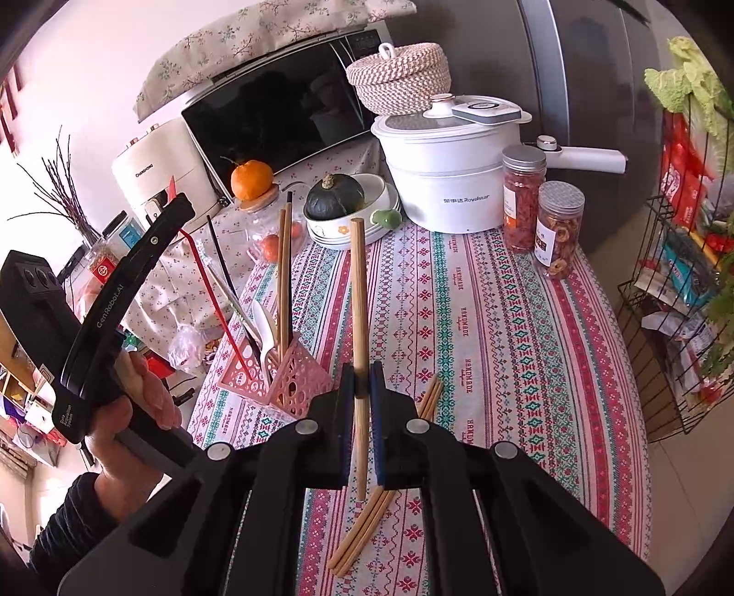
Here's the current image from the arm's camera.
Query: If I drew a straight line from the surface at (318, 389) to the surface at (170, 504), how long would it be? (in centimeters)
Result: 26.5 centimeters
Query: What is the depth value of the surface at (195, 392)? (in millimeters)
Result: 804 millimeters
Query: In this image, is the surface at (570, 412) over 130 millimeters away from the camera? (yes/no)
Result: yes
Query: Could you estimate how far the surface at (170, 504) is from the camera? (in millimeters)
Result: 43 millimeters
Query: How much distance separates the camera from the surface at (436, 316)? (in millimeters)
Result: 345 millimeters
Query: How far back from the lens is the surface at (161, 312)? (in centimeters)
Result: 66.4 centimeters
